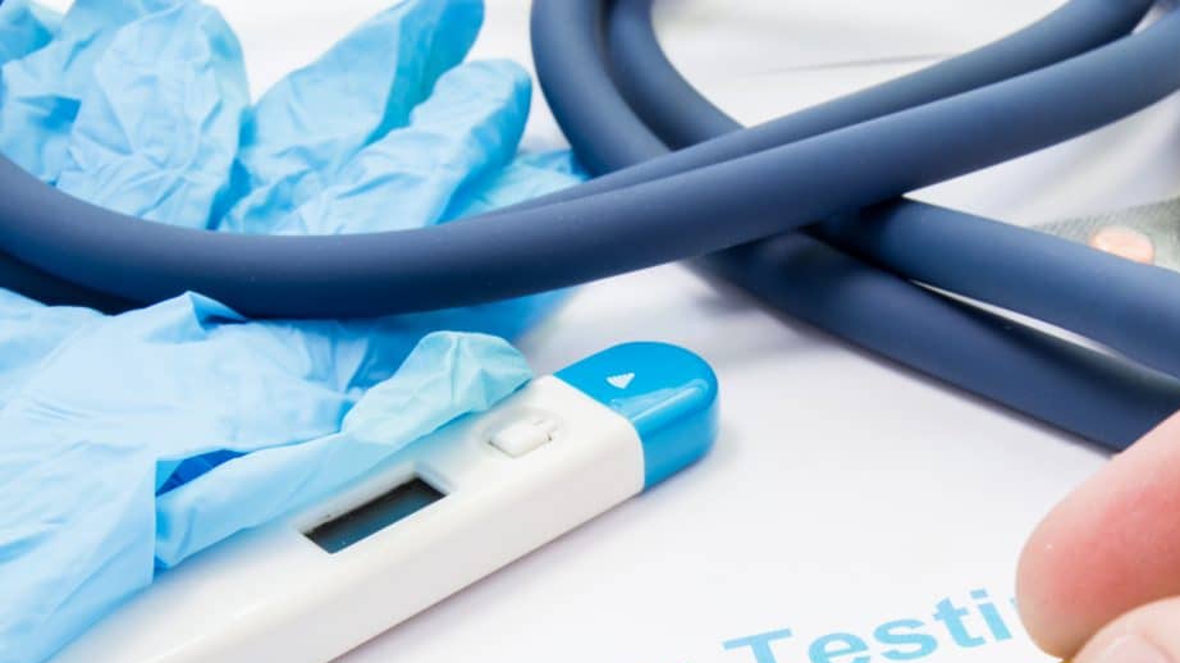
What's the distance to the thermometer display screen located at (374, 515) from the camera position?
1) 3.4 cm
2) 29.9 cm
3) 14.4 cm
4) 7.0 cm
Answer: 2
